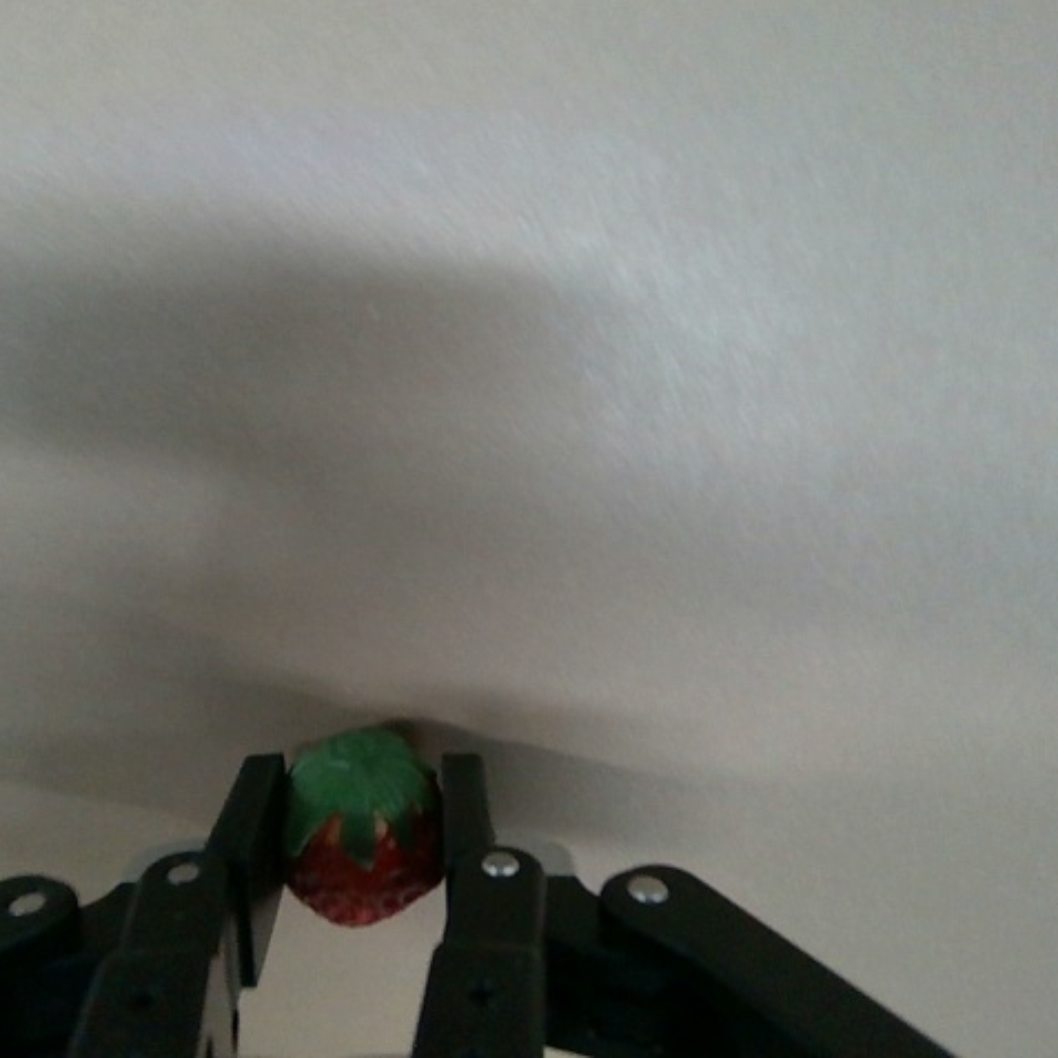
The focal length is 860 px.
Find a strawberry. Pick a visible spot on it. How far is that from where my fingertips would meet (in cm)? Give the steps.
Where the fingertips would meet: at (366, 841), depth ~ 16.4 cm
Strawberry: at (364, 801), depth ~ 13.4 cm
Forward = object depth - fingertip depth = 13.4 - 16.4 = -3.0 cm
Right of the fingertips ~ 0.2 cm
Down from the fingertips ~ -1.7 cm
Straight-line distance = sqrt(forward**2 + right**2 + down**2) = sqrt((-3.0)**2 + 0.2**2 + (-1.7)**2) = 3.5 cm
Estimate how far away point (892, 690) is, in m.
0.155
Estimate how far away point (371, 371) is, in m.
0.145
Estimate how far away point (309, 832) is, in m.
0.134
